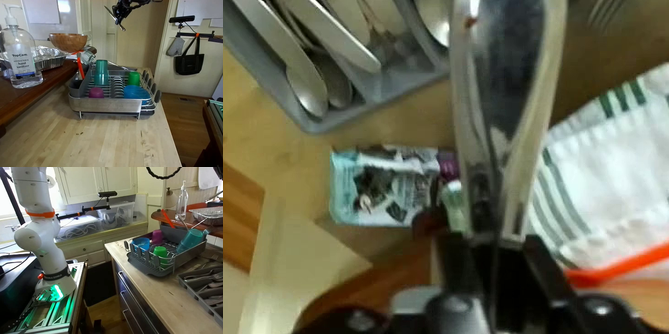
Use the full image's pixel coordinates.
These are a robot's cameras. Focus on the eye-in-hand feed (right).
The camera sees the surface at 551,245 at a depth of 51 centimeters.
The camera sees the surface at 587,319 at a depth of 12 centimeters.
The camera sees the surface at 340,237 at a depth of 72 centimeters.
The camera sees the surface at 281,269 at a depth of 104 centimeters.
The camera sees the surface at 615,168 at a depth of 48 centimeters.
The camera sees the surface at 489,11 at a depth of 16 centimeters.
